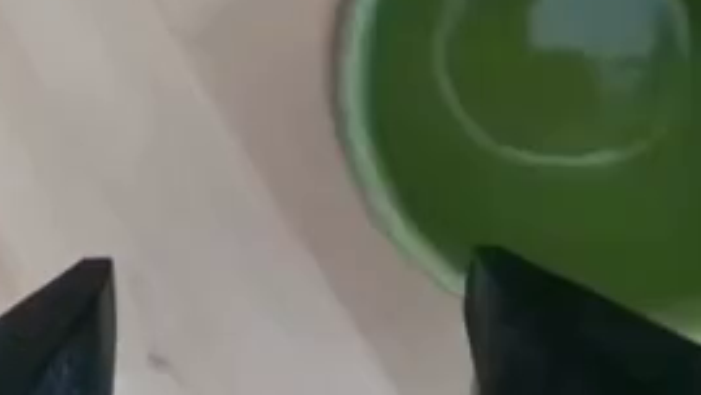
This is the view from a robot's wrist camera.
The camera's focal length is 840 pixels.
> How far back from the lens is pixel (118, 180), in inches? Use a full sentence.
Looking through the camera, pixel (118, 180) is about 10.2 inches away.
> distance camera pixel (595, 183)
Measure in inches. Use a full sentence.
Along the camera's viewing axis, pixel (595, 183) is 8.6 inches out.
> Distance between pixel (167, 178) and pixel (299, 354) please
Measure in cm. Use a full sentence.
Pixel (299, 354) lies at a distance from pixel (167, 178) of about 6.7 centimeters.
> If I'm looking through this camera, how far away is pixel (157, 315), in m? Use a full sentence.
Measured from the camera, pixel (157, 315) is 0.266 meters away.
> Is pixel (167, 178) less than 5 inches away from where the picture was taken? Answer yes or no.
no
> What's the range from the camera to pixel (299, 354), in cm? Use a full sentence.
Seen from the camera, pixel (299, 354) lies at a depth of 26.0 centimeters.
